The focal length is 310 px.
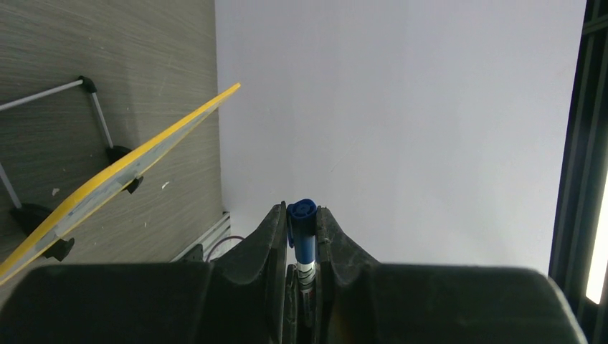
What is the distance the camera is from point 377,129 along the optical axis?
82.4cm

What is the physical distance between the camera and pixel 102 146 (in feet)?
1.396

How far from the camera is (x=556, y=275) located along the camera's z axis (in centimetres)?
225.7

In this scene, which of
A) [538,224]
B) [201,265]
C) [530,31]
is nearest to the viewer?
[201,265]

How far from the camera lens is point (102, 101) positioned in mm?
425

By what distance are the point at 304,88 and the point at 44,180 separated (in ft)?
2.003

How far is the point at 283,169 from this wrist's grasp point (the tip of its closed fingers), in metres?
0.724

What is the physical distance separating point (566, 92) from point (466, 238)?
44.3 centimetres

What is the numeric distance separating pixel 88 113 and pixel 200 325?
46.4cm

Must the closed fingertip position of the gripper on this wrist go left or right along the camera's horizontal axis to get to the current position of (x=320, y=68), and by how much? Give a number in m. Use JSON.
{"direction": "right", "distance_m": 0.047}

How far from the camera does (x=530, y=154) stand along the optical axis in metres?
0.796

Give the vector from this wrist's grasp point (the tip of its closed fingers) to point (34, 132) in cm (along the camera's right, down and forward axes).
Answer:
(-28.7, -6.2, 18.0)

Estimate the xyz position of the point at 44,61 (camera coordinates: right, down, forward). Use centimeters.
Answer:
(-28.7, -12.4, 34.0)

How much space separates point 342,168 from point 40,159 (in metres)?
0.651

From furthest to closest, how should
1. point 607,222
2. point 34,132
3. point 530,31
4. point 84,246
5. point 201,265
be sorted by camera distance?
point 607,222 → point 530,31 → point 84,246 → point 34,132 → point 201,265

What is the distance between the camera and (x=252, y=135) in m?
0.860

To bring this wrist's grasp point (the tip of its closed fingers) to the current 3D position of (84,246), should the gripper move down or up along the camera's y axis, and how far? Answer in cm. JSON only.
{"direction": "down", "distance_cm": 7.6}

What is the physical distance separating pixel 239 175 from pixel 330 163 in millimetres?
259

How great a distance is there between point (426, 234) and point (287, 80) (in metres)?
0.572

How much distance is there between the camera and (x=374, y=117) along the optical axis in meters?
0.819

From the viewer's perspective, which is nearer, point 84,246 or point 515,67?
point 84,246

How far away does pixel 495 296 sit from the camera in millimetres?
31

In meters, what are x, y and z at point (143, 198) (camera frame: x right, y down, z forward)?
(-0.271, 0.041, 0.523)

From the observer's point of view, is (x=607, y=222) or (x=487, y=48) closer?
(x=487, y=48)

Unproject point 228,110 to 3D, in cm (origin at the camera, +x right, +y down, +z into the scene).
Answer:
(-20.7, -17.6, 85.1)

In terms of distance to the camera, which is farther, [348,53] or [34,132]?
[348,53]

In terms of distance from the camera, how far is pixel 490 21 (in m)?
0.748
